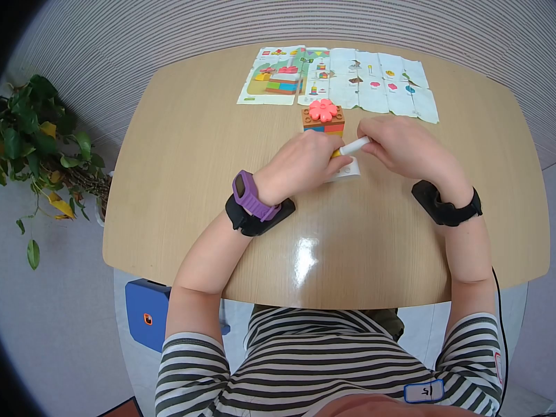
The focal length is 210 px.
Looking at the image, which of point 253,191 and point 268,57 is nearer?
point 253,191

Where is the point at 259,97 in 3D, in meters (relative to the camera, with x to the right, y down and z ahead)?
(-0.042, -0.224, 0.392)

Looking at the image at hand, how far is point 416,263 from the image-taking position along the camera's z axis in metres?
0.283

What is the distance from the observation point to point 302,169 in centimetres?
23.0

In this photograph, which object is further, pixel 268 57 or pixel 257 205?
pixel 268 57

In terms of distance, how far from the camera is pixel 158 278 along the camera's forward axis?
1.192 feet

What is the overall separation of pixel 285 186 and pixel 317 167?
43 millimetres

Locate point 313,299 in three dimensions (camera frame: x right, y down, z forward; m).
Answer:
(0.052, 0.140, 0.303)

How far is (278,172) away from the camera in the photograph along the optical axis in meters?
0.233

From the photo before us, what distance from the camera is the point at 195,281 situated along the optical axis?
26.2 centimetres

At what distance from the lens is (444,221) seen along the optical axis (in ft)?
0.676

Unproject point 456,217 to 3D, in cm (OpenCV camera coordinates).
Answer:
(20.5, 1.0, 18.4)

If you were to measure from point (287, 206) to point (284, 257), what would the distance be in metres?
0.084

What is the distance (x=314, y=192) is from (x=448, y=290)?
11.60 inches

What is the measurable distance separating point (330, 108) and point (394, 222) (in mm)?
202

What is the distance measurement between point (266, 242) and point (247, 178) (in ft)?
0.434

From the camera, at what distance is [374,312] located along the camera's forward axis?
0.360 m

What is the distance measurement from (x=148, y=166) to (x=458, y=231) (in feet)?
1.854

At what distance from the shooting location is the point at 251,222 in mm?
247

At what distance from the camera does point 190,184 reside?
0.379 metres
